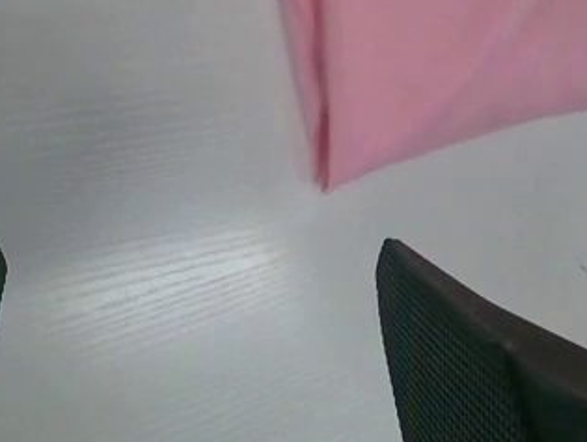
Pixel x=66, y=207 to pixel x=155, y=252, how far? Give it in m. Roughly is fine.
It comes to 0.04 metres.

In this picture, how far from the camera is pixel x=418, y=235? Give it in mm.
About 391 millimetres from the camera.

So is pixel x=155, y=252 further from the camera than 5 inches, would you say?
yes

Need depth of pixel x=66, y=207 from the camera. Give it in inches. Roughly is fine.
It's about 10 inches away.

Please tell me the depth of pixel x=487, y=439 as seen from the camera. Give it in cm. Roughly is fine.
Pixel x=487, y=439 sits about 9 centimetres away.

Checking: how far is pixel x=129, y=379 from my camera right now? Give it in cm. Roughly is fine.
Roughly 30 centimetres.

